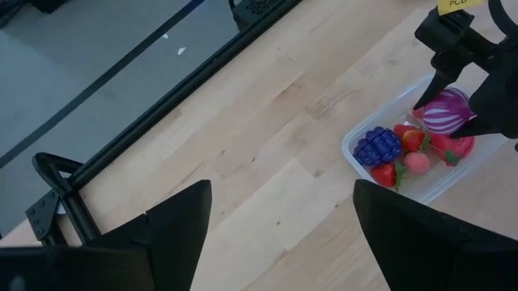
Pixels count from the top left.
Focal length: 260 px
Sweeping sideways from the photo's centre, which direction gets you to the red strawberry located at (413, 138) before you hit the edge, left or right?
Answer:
right
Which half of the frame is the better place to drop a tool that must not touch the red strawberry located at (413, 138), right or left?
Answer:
left
